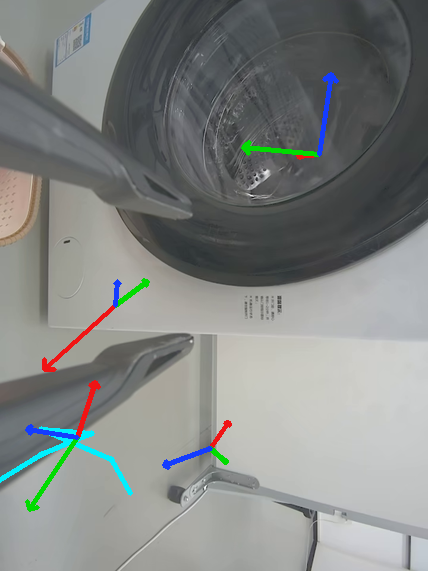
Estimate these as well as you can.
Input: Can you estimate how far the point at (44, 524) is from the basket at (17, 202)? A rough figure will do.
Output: About 25 inches.
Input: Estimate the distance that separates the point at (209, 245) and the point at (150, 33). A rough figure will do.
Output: About 14 inches.
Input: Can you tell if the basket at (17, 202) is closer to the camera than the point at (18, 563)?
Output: Yes.
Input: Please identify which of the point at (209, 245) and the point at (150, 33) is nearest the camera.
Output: The point at (209, 245).
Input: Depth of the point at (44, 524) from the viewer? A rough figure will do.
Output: About 21 inches.
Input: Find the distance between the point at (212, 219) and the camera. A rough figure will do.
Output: About 15 inches.
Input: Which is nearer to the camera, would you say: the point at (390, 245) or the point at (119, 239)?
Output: The point at (390, 245).
